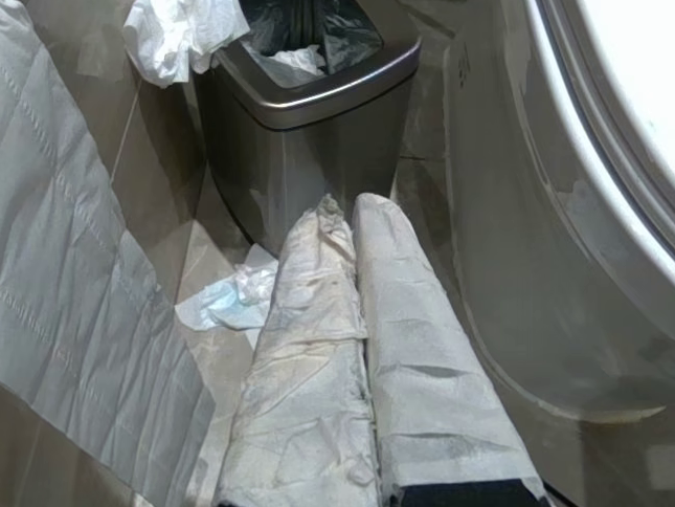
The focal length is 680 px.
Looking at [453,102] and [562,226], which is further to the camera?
[453,102]

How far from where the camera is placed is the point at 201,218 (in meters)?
0.886

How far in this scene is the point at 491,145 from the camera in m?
0.728

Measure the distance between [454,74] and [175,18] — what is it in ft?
1.420

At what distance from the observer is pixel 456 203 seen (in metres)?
0.864

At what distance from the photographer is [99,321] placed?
29.7cm

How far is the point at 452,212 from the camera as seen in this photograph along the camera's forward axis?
86.8cm

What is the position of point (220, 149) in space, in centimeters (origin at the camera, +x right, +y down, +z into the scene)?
(-12.4, -11.0, 70.8)

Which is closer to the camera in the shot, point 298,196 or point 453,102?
point 298,196

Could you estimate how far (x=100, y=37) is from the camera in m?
0.509

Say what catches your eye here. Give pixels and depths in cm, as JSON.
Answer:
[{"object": "square steel bin", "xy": [304, 85], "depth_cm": 59.4}]

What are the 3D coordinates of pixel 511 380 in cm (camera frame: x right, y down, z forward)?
(18.9, 14.0, 75.5)

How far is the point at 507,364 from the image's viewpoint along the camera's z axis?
2.460ft

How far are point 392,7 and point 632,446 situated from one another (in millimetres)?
513

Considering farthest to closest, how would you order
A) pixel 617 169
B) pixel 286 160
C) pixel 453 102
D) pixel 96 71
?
pixel 453 102 > pixel 286 160 > pixel 96 71 > pixel 617 169

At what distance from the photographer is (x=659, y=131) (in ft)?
1.209

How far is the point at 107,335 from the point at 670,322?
302 millimetres

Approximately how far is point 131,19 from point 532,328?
18.39 inches
